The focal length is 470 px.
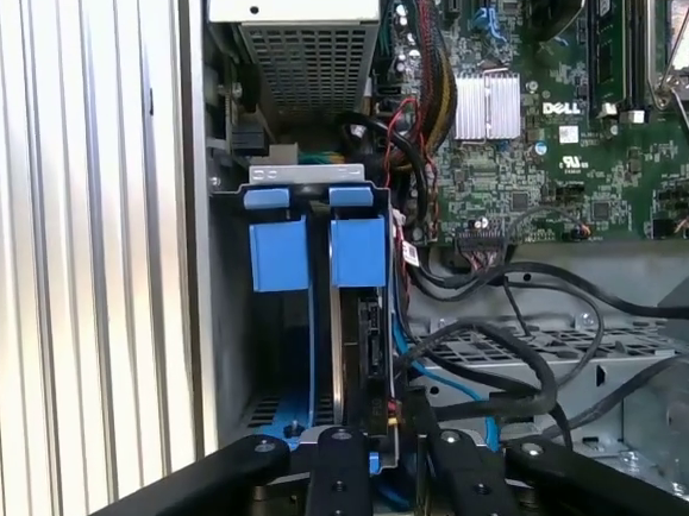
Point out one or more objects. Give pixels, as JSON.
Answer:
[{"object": "perforated grey cage", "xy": [527, 366]}]

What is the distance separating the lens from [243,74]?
204mm

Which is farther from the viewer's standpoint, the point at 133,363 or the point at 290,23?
the point at 133,363

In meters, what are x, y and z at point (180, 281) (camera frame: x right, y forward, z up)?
(-0.116, 0.333, -0.016)

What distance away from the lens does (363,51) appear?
0.655 feet

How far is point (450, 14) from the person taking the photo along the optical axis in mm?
315

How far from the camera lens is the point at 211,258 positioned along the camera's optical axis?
0.17 metres

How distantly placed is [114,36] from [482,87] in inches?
10.13

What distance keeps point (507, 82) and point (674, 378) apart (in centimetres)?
20.7

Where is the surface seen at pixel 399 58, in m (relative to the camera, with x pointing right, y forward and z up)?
(0.036, 0.311, 0.131)

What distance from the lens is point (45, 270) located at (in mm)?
327

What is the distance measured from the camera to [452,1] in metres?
0.32

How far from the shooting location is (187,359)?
33.2cm

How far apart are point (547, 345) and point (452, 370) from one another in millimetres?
90

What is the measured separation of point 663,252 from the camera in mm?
342

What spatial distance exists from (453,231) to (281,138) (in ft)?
0.43

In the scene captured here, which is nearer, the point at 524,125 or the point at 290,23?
the point at 290,23

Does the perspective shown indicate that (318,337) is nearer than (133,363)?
Yes
